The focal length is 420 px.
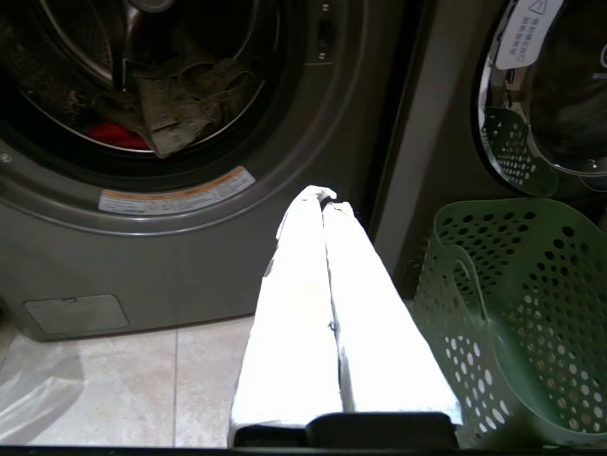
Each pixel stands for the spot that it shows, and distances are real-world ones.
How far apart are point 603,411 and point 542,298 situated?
0.659 ft

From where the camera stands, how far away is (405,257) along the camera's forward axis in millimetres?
832

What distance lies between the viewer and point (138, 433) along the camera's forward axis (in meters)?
0.705

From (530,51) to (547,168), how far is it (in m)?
0.219

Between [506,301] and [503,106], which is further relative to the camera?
[506,301]

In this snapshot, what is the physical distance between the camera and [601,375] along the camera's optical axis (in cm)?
68.8

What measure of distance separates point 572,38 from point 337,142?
1.068 ft

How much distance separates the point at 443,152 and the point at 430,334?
0.312m

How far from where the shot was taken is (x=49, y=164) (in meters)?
0.562

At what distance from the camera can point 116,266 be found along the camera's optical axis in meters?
0.682

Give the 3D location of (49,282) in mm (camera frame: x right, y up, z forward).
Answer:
(-432, -93, 678)

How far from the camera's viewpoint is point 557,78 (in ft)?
1.930

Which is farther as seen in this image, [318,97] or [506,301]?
[506,301]

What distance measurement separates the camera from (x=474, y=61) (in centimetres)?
55.3

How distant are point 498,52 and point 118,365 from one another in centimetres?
82.1

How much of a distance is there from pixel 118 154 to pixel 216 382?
452 mm

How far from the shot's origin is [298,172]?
0.644 meters

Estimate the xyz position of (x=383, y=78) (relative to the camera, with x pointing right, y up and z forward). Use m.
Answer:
(0.110, 0.208, 0.587)

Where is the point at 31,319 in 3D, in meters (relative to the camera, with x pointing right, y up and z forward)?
(-0.506, -0.169, 0.737)

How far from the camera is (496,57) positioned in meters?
0.545
